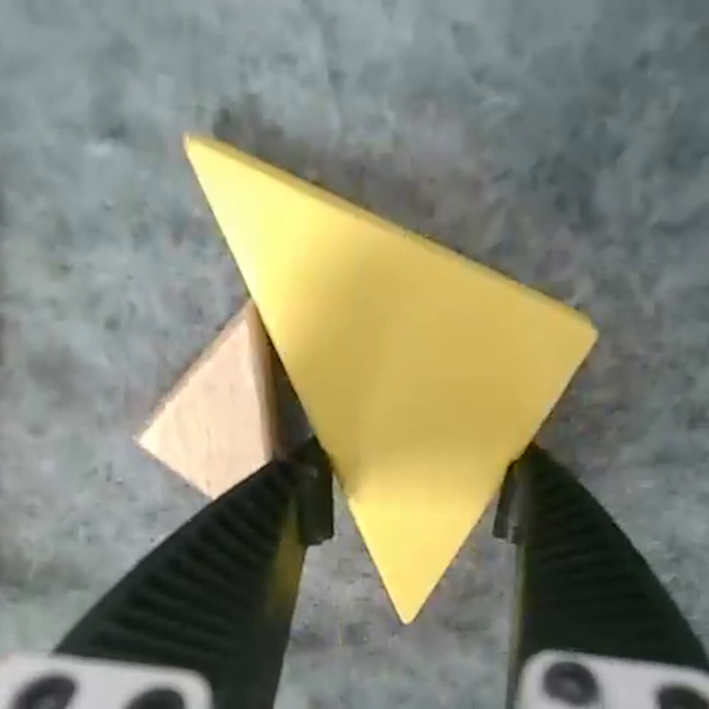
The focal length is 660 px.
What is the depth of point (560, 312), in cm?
10.1
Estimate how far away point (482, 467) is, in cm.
11.3
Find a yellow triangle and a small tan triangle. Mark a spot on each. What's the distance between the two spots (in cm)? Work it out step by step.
Yellow triangle: at (429, 365), depth ~ 10.6 cm
Small tan triangle: at (211, 429), depth ~ 11.5 cm
Offset in the image plane ~ 3.9 cm
Depth offset = 11.5 - 10.6 = 0.9 cm
Straight-line distance = sqrt(offset in the image plane**2 + depth offset**2) = sqrt(3.9**2 + 0.9**2) = 4.0 cm
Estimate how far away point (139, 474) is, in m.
0.126
